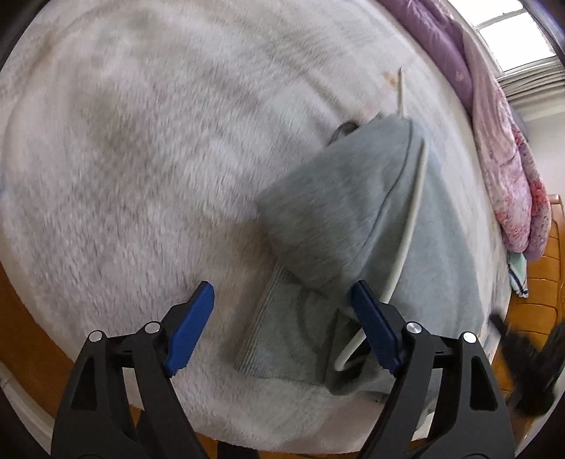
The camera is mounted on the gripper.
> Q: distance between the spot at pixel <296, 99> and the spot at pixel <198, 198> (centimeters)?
Estimated: 11.2 centimeters.
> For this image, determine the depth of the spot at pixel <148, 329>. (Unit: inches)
The depth is 2.6 inches.
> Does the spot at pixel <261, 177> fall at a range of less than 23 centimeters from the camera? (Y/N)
Y.
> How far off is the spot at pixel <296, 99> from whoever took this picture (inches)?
The spot at pixel <296, 99> sits about 6.1 inches away.
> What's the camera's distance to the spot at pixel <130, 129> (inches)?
Estimated at 4.1 inches.
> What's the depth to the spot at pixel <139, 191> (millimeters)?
I'd say 106 millimeters.
